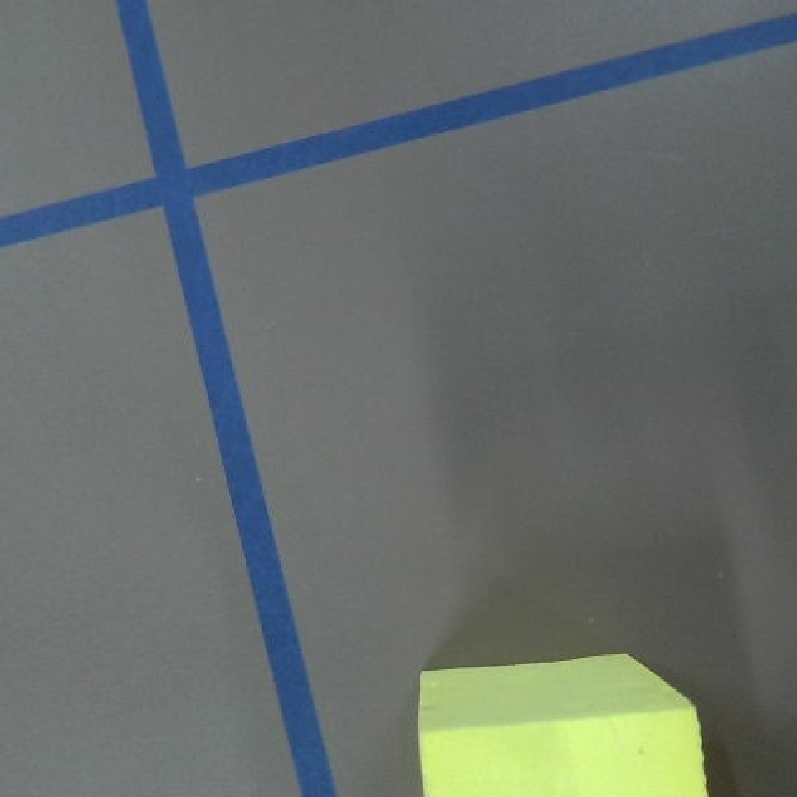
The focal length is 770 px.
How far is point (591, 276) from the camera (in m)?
0.244
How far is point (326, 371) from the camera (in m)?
0.242
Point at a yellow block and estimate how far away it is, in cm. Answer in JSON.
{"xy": [593, 726], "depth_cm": 16.4}
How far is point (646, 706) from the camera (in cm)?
17.0
